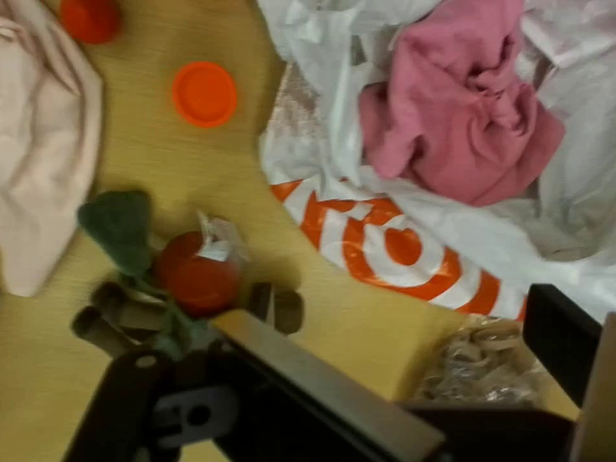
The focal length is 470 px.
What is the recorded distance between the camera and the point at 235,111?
438 mm

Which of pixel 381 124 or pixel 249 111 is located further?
pixel 249 111

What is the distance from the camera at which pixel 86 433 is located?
80mm

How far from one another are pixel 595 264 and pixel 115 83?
0.44 m

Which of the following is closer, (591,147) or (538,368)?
(591,147)

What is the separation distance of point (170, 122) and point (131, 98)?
0.04 meters

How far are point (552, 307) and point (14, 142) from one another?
43.8cm

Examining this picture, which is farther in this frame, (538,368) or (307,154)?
(538,368)

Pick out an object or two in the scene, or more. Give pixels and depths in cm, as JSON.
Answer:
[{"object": "pink t-shirt", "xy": [464, 116], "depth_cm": 36.6}, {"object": "peach t-shirt", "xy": [22, 141], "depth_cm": 41.2}]

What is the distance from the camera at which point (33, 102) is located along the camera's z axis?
397 mm

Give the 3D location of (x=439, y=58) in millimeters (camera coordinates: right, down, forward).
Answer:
(97, -127, 347)

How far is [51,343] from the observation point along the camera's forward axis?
20.94 inches

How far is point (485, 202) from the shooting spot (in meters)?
0.41

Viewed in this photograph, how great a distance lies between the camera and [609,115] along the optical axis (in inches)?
16.07

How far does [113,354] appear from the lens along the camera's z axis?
0.48 meters

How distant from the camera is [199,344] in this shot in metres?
0.45

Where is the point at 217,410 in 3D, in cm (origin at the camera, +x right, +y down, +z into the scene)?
(-2.1, 4.2, 11.0)

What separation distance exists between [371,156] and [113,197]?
0.24m
